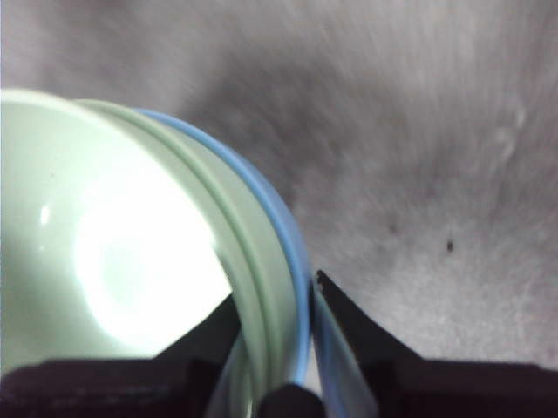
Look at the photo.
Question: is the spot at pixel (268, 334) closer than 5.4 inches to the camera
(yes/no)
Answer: yes

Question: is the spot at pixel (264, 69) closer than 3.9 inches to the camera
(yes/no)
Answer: no

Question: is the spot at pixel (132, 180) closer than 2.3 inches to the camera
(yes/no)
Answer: no

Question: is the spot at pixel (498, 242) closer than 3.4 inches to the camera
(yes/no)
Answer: no

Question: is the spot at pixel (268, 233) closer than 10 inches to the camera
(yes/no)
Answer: yes

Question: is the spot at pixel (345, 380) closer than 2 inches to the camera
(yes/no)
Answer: no

